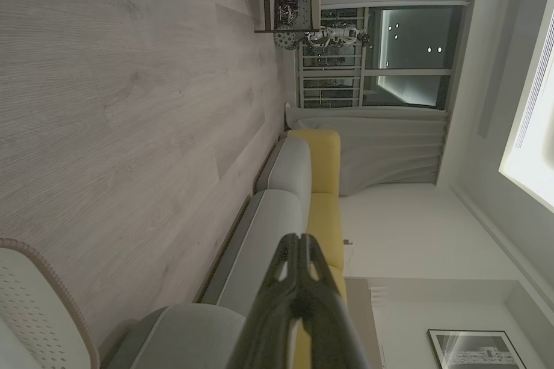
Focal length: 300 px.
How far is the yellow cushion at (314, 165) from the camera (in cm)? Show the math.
Actual size ≈ 64.4 cm
Edge pixels: (314, 129), (314, 192)
Size in the image = 192 - 129 = 63 px
Distance from the camera = focal length · actual size / size in the image = 300 · 64.4 / 63 = 306.7 cm
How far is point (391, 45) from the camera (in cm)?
345.1
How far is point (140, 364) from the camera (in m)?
0.572
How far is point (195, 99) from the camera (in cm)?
111.2
